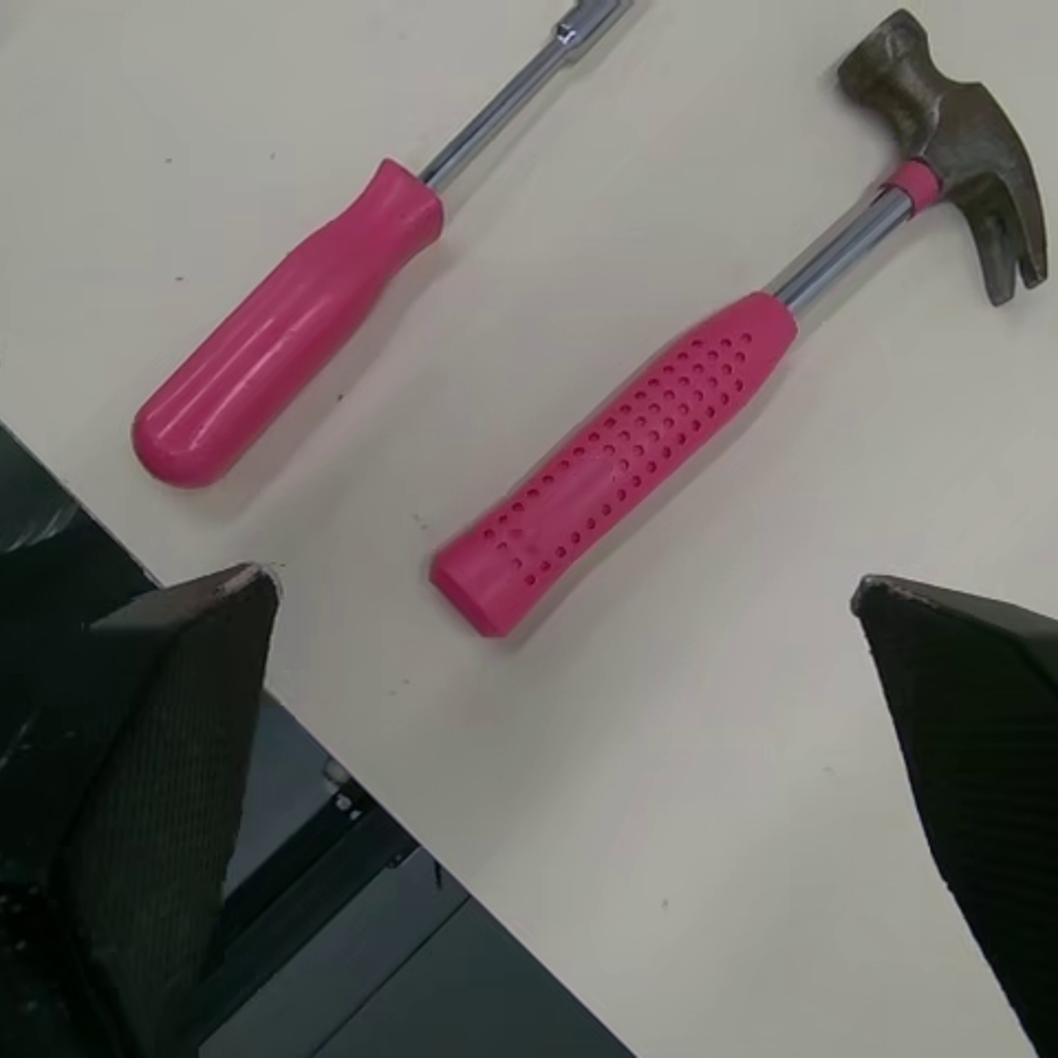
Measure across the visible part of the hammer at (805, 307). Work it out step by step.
True span ≈ 17.4 cm
Edge pixels: (481, 633), (1001, 112)
Apparent span = √((1001 - 481)² + (633 - 112)²) = 736 px
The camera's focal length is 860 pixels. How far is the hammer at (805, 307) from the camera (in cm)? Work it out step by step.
Depth = focal length × true span / apparent span = 860 × 17.4 / 736 = 20.3 cm
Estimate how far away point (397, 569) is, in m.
0.197
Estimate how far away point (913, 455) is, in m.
0.206
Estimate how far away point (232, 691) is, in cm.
8.7
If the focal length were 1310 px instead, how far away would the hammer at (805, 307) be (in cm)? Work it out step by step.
Depth = focal length × true span / apparent span = 1310 × 17.4 / 736 = 31.0 cm
